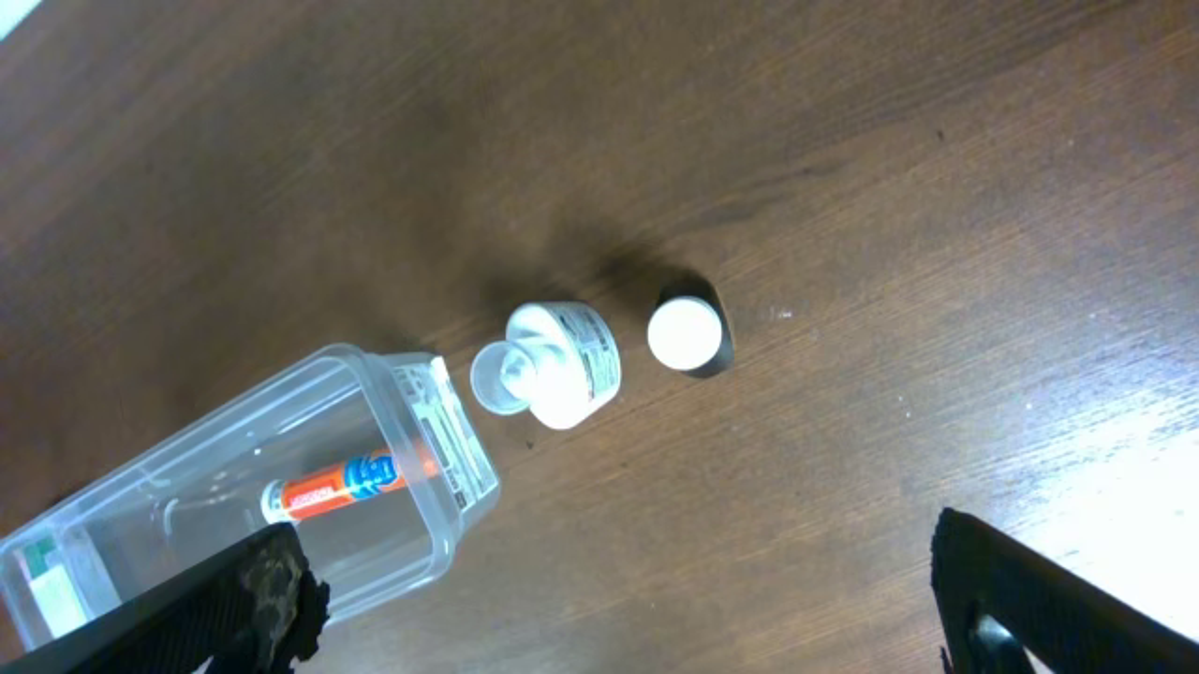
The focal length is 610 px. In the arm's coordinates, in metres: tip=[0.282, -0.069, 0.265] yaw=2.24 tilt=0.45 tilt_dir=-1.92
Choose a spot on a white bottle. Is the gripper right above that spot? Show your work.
White bottle: at (547, 373)
Spot straight below the gripper: (710, 372)
Offset right in the image ≈ -0.065 m
Offset up in the image ≈ 0.008 m
Image right, in the arm's axes = (cos(yaw), sin(yaw)) = (cos(2.24), sin(2.24)) = (-0.620, 0.784)
Image up, in the arm's axes = (-sin(yaw), cos(yaw)) = (-0.784, -0.620)
Move = offset right × image right + offset up × image up = -0.065 × (-0.620, 0.784) + 0.008 × (-0.784, -0.620) = (0.034, -0.056) m
Goal = tip + move = (0.282, -0.069) + (0.034, -0.056) = (0.316, -0.125) m
Length of the move = √(0.034² + (-0.056)²) = 0.066 m
Lined up (within 0.02 m)? 0.066 ≥ 0.02, so no
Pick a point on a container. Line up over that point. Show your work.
Container: at (296, 433)
Spot straight below the gripper: (710, 372)
Offset right in the image ≈ -0.295 m
Offset up in the image ≈ -0.055 m
Image right, in the arm's axes = (cos(yaw), sin(yaw)) = (cos(2.24), sin(2.24)) = (-0.620, 0.784)
Image up, in the arm's axes = (-sin(yaw), cos(yaw)) = (-0.784, -0.620)
Move = offset right × image right + offset up × image up = -0.295 × (-0.620, 0.784) + (-0.055) × (-0.784, -0.620) = (0.226, -0.197) m
Goal = tip + move = (0.282, -0.069) + (0.226, -0.197) = (0.508, -0.266) m
Length of the move = √(0.226² + (-0.197)²) = 0.300 m
Lined up to begin with (within 0.02 m)? 0.300 ≥ 0.02, so no
